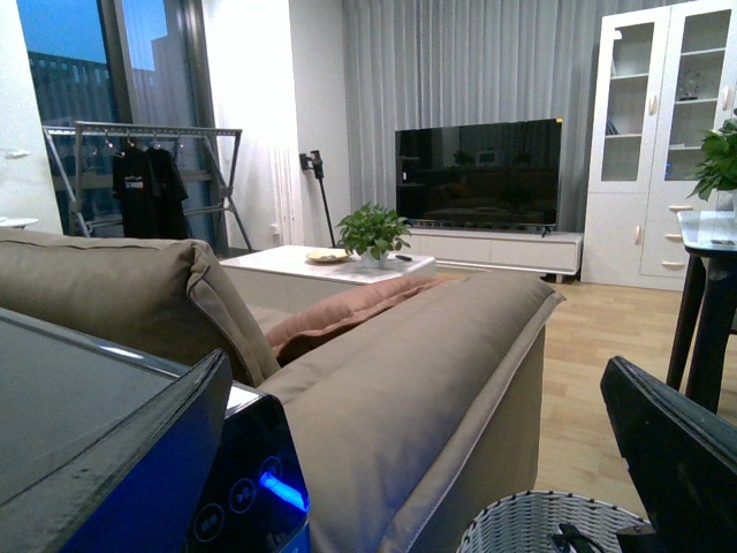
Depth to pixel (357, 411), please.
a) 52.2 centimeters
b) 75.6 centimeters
a
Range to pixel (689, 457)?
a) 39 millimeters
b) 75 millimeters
b
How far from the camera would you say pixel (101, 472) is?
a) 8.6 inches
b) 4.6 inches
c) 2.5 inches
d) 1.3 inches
c
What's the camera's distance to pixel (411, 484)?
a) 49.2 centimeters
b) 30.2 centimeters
a
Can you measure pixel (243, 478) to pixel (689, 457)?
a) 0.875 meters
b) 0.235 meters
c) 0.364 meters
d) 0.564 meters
b
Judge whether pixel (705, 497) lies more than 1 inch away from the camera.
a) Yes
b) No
a
